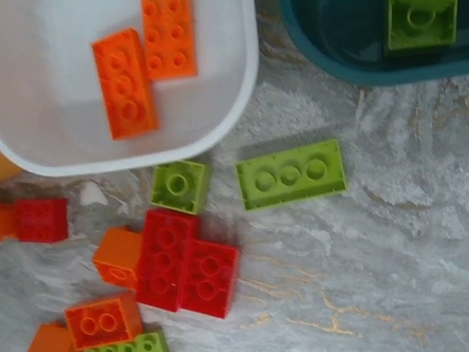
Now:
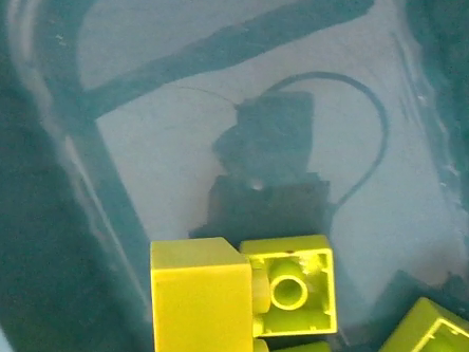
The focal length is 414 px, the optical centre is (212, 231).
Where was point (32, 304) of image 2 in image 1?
out of view
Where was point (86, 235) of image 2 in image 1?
out of view
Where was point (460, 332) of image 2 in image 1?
out of view
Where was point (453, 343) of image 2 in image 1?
out of view
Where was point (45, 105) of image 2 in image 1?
out of view
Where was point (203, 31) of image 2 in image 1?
out of view
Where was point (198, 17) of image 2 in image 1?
out of view
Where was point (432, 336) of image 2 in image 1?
out of view
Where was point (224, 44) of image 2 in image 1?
out of view
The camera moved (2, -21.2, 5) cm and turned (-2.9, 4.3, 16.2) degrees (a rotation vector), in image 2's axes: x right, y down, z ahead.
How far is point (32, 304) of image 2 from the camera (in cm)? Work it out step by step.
In image 1: out of view, so can't triangulate
Estimated depth: about 13.1 cm
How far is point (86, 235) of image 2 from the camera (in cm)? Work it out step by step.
In image 1: out of view, so can't triangulate
Estimated depth: about 17.0 cm
